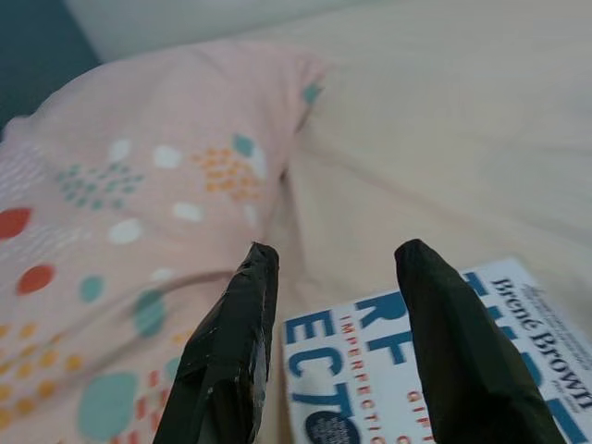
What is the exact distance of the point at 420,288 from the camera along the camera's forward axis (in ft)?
0.293

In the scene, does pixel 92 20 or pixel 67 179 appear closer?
pixel 67 179

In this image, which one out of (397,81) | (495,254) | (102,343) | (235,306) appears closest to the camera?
(235,306)

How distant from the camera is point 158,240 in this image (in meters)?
0.238

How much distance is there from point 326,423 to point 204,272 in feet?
0.396

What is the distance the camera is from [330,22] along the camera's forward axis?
2.555ft

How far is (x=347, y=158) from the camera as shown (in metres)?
0.445

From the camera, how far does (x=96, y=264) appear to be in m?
0.223

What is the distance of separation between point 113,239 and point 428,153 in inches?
13.09

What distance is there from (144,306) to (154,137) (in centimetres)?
14.4

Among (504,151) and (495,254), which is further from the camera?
(504,151)

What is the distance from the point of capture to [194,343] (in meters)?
0.071

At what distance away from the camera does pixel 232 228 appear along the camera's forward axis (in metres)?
0.274

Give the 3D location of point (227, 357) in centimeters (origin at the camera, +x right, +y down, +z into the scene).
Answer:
(-1.2, 2.3, 6.6)

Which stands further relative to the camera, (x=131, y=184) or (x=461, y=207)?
(x=461, y=207)

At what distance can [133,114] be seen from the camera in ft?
1.049

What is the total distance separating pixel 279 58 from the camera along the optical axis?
18.10 inches

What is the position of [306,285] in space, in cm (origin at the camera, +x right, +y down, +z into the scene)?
(0.7, 5.6, 33.8)

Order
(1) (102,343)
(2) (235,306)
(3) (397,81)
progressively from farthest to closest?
(3) (397,81)
(1) (102,343)
(2) (235,306)

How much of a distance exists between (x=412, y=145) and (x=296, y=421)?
0.320 m

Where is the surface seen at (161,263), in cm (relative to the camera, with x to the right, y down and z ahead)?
(-8.3, 2.4, 22.9)

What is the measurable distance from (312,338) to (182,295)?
0.114 metres

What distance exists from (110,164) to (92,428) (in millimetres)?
175
